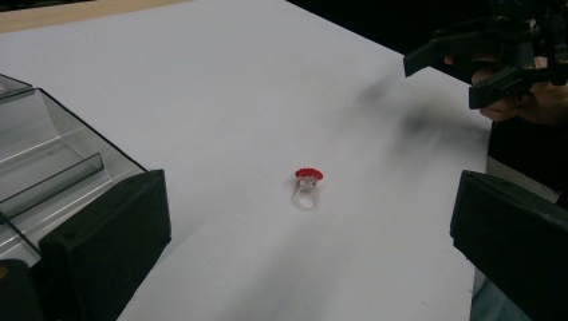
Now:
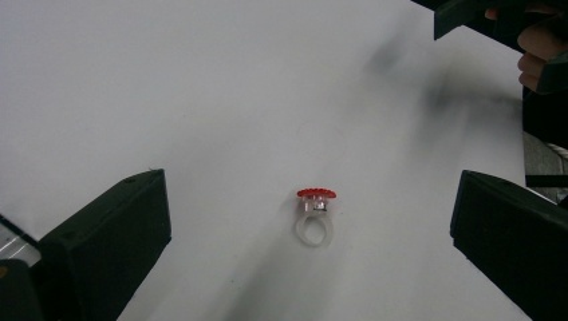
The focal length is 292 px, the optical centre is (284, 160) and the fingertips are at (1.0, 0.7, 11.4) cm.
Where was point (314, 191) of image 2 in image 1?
[307, 170]
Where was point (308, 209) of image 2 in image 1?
[302, 183]
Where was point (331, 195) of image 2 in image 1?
[319, 177]
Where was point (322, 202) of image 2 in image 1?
[313, 179]
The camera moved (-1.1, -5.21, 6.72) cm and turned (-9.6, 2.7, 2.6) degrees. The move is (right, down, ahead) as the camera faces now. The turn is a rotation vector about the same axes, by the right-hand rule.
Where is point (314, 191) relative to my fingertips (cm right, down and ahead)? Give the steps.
Same point in image 1: (307, 170)
Lens distortion: small
With the camera's turn undone = (307, 170) rotated by (9.6, -2.7, -2.6) degrees = (293, 120)
Shift in y = 120 - 191 = -71 px
Pixels from centre = 120 - 160 = -40 px
Depth = (focal length · move down - pixels from centre · move ahead) / shift = (292 · (-5.21) - (-40) · 6.72) / (-71) = (-1521.32 - (-268.8)) / (-71) = -1252.52 / (-71) = 17.6 cm
Right of the camera = (x - centre x) · depth / focal length = (314 - 284) · 17.6 / 292 = 1.8 cm
Down from the camera = (y - centre y) · depth / focal length = (191 - 160) · 17.6 / 292 = 1.9 cm
From the fingertips = (right, down, depth) - fingertips = (1.8, 1.9, 17.6) - (1.0, 0.7, 11.4) = (0.8, 1.2, 6.2) cm
Between the fingers? no
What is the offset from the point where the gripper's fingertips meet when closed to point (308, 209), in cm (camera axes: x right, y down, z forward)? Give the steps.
Same point in image 1: (302, 183)
Lens distortion: small
With the camera's turn undone = (302, 183) rotated by (9.6, -2.7, -2.6) degrees = (288, 133)
Shift in y = 133 - 209 = -76 px
Pixels from centre = 133 - 160 = -27 px
Depth = (focal length · move down - pixels from centre · move ahead) / shift = (292 · (-5.21) - (-27) · 6.72) / (-76) = (-1521.32 - (-181.44)) / (-76) = -1339.88 / (-76) = 17.6 cm
Right of the camera = (x - centre x) · depth / focal length = (308 - 284) · 17.6 / 292 = 1.4 cm
Down from the camera = (y - centre y) · depth / focal length = (209 - 160) · 17.6 / 292 = 3.0 cm
From the fingertips = (right, down, depth) - fingertips = (1.4, 3.0, 17.6) - (1.0, 0.7, 11.4) = (0.4, 2.3, 6.2) cm
Between the fingers? no
